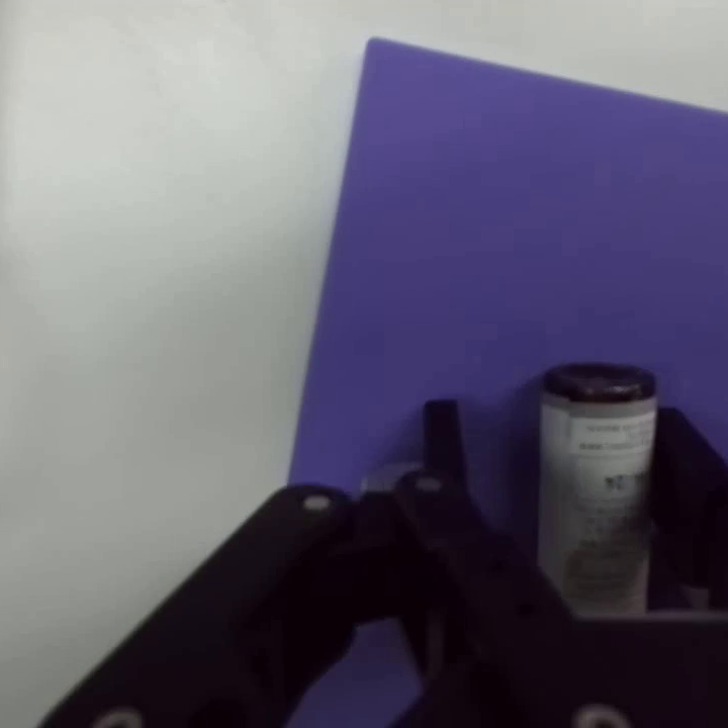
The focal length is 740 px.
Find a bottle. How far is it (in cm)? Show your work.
Position in the image: (598, 485)
Edges: (539, 488), (649, 490)
Apparent span = sqrt((649 - 539)**2 + (490 - 488)**2) = 110 px
True span ~ 2.3 cm
Distance from the camera = focal length * true span / apparent span = 740 * 2.3 / 110 = 15.5 cm
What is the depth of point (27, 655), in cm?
18.2
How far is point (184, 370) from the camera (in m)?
0.170
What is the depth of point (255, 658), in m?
0.092
